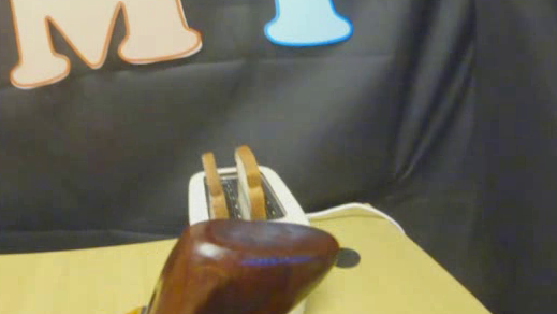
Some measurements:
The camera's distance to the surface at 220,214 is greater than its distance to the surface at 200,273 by 31.8 centimeters.
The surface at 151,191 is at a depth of 67.3 centimeters.
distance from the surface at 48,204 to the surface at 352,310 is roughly 63.0 centimeters
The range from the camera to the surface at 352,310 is 42.7 centimeters.
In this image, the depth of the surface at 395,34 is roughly 67.7 centimeters.
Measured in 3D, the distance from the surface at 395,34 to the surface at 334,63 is 17.0 centimeters.
